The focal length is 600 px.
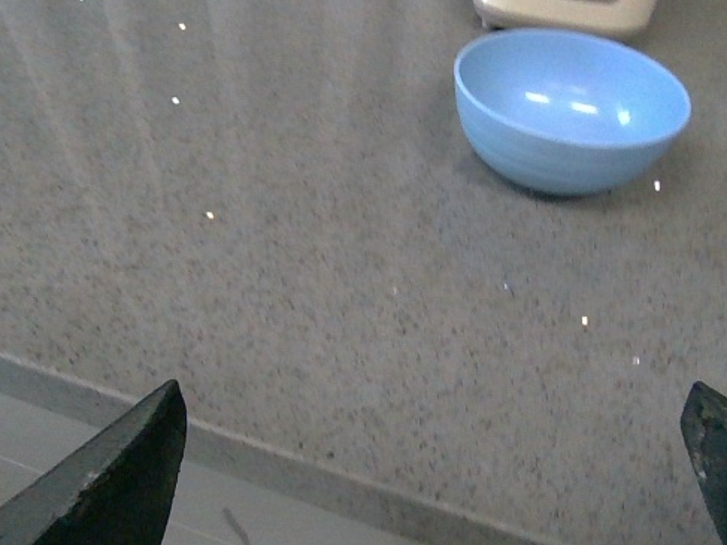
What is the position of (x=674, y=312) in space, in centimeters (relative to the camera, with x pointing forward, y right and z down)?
(29.4, 15.6, 2.0)

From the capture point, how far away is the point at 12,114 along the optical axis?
40.3 centimetres

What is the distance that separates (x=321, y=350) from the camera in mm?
272

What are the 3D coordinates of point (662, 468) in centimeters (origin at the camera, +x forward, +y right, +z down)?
(23.5, 12.0, 7.9)

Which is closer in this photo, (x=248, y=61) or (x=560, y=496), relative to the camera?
(x=560, y=496)

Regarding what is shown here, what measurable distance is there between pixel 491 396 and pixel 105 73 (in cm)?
37.5

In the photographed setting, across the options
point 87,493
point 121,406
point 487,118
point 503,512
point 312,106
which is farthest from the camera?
point 312,106

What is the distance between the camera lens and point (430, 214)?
13.50 inches

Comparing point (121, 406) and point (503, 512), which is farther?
point (121, 406)

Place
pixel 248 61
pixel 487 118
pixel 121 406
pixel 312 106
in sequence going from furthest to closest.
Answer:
pixel 248 61 → pixel 312 106 → pixel 487 118 → pixel 121 406

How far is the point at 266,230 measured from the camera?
0.33 metres

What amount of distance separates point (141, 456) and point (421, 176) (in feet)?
1.00

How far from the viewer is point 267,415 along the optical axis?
247 mm

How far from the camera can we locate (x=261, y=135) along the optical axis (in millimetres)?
396

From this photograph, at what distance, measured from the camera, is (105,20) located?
518 millimetres

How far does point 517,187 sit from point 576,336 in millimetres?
117

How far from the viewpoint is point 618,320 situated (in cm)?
28.9

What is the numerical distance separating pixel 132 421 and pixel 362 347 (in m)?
0.19

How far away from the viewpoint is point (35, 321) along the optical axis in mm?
278

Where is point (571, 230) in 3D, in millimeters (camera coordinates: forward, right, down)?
(337, 118, -24)

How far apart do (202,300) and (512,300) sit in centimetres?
15.3

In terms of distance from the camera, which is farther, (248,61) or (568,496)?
(248,61)

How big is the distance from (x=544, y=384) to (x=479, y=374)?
1.12 inches
